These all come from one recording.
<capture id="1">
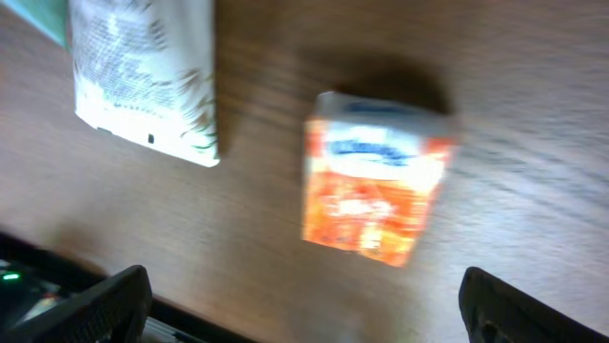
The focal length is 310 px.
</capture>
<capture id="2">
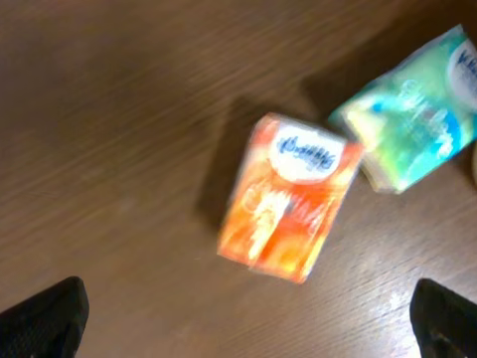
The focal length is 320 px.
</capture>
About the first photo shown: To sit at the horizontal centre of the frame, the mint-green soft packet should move right.
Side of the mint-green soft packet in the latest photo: right.
